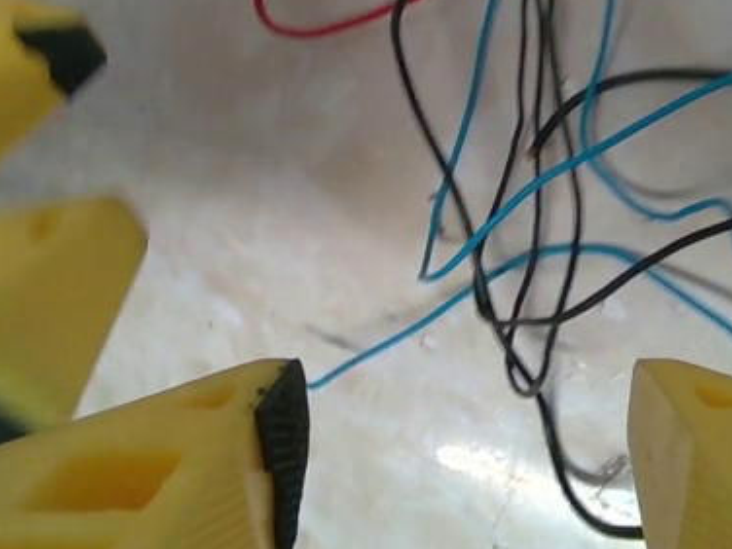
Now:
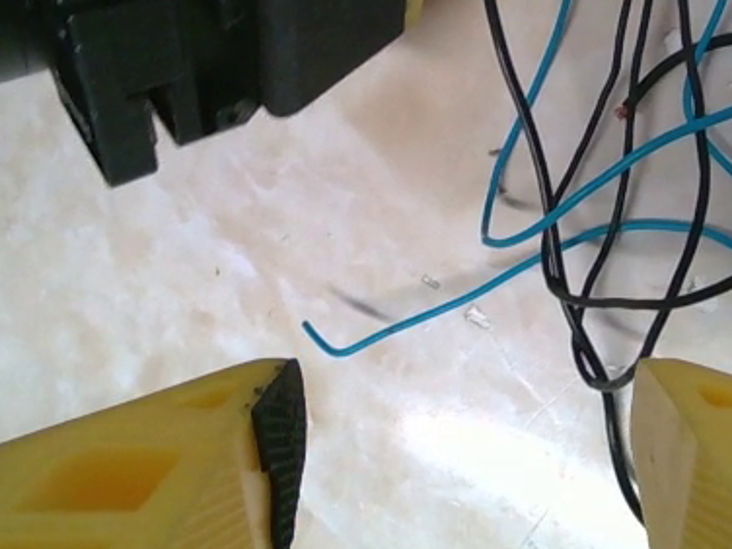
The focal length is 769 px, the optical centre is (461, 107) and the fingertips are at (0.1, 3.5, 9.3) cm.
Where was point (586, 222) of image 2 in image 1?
[510, 251]
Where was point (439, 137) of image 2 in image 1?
[385, 186]
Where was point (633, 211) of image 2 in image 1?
[548, 237]
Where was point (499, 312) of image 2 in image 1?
[448, 337]
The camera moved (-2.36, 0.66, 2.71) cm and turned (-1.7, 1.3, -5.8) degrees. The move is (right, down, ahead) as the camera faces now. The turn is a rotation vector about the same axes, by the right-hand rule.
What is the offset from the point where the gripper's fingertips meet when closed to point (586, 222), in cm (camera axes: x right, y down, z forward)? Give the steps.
In image 1: (510, 251)
Lens distortion: small
With the camera's turn undone = (510, 251) rotated by (1.7, -1.3, 5.8) degrees = (479, 231)
Shift in x = 479 - 586 = -107 px
Pixels from centre = 479 - 461 = 18 px
Depth = (focal length * move right - pixels from centre * move ahead) / shift = (769 * (-2.36) - 18 * 2.71) / (-107) = (-1814.84 - 48.78) / (-107) = -1863.62 / (-107) = 17.4 cm
Right of the camera = (x - centre x) * depth / focal length = (586 - 461) * 17.4 / 769 = 2.8 cm
Down from the camera = (y - centre y) * depth / focal length = (222 - 107) * 17.4 / 769 = 2.6 cm
From the fingertips = (right, down, depth) - fingertips = (2.8, 2.6, 17.4) - (0.1, 3.5, 9.3) = (2.7, -0.9, 8.1) cm
Between the fingers? no
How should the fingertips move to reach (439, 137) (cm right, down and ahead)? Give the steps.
In image 1: (385, 186)
Lens distortion: small
With the camera's turn undone = (385, 186) rotated by (1.7, -1.3, 5.8) degrees = (361, 154)
Shift in x = 361 - 439 = -78 px
Pixels from centre = 361 - 461 = -100 px
Depth = (focal length * move right - pixels from centre * move ahead) / shift = (769 * (-2.36) - (-100) * 2.71) / (-78) = (-1814.84 - (-271)) / (-78) = -1543.84 / (-78) = 19.8 cm
Right of the camera = (x - centre x) * depth / focal length = (439 - 461) * 19.8 / 769 = -0.6 cm
Down from the camera = (y - centre y) * depth / focal length = (137 - 107) * 19.8 / 769 = 0.8 cm
From the fingertips = (right, down, depth) - fingertips = (-0.6, 0.8, 19.8) - (0.1, 3.5, 9.3) = (-0.7, -2.7, 10.5) cm
Between the fingers? no
